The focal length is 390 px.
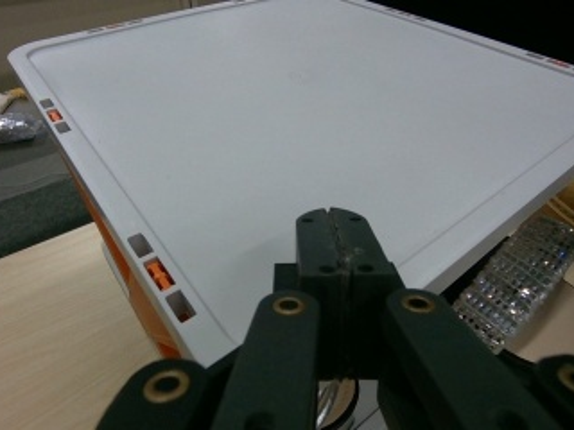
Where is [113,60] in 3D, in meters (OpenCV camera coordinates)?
(-0.096, -0.086, 0.218)

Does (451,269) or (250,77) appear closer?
(451,269)

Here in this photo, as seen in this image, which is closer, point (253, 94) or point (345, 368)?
point (345, 368)

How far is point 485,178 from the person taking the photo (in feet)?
0.464

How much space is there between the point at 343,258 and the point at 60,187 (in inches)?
60.73

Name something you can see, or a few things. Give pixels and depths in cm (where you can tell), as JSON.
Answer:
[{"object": "glittery strap", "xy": [521, 273]}, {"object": "white lid", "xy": [321, 135], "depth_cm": 16.4}]

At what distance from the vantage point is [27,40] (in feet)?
3.871

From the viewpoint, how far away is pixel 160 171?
0.476ft

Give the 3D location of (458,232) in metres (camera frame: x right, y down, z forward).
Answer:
(0.044, 0.004, 0.099)

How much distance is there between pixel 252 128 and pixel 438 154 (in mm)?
78

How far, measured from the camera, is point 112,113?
0.579ft

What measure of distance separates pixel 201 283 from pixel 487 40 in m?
0.238

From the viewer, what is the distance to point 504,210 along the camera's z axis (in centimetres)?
10.9

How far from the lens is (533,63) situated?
0.215 m

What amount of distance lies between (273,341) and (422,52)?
22.0cm

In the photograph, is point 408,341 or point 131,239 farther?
point 131,239

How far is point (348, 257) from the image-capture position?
8.1 cm

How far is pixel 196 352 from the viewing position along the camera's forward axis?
7.7cm
